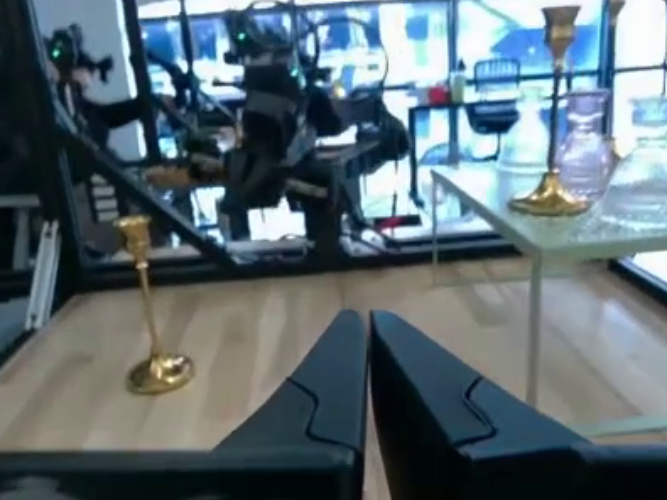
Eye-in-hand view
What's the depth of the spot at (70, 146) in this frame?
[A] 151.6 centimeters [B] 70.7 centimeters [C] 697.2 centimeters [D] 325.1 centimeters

B

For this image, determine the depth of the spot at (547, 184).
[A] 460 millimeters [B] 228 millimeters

A

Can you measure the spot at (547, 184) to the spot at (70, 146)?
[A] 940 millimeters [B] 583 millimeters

B

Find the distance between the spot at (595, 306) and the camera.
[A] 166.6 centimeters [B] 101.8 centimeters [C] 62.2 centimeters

C

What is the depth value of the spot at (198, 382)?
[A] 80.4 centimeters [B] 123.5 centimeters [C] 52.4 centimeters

C

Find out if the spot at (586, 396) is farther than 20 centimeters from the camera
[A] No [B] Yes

B

